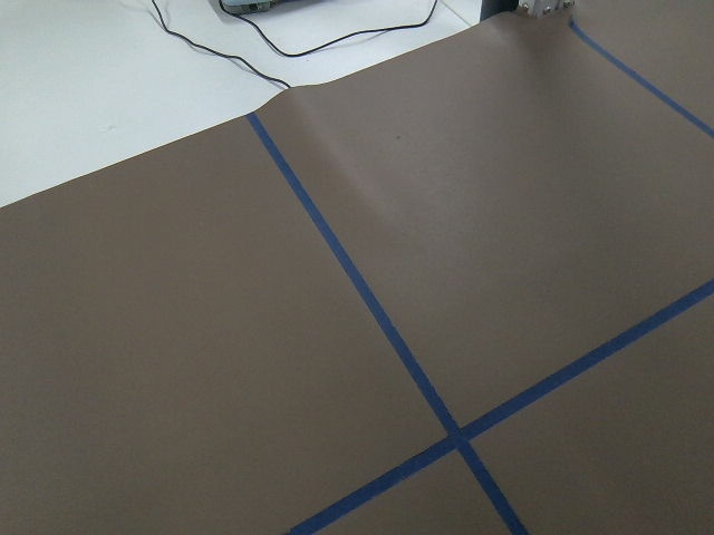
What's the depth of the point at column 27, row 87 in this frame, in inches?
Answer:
30.3 in
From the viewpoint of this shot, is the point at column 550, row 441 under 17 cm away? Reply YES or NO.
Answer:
NO
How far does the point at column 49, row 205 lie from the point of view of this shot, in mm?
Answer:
504 mm
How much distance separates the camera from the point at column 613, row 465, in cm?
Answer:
35.7 cm
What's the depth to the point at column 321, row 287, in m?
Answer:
0.444 m
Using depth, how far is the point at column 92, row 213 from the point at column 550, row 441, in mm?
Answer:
448 mm
